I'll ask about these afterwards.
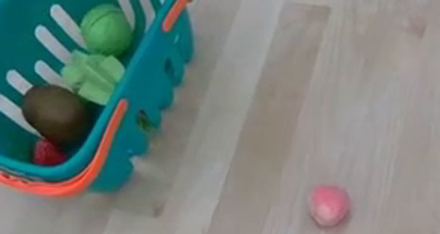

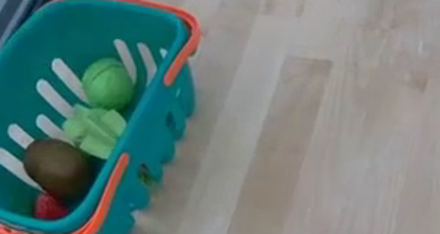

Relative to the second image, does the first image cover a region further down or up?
down
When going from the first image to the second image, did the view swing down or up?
up
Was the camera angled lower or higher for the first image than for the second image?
lower
